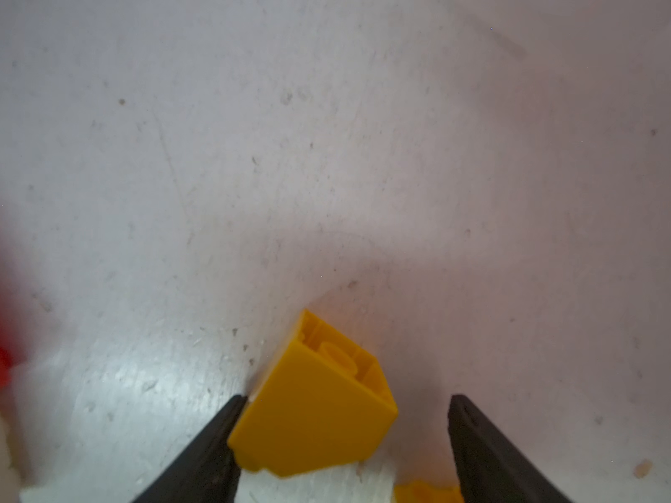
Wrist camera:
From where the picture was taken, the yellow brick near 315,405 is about 7 cm away.
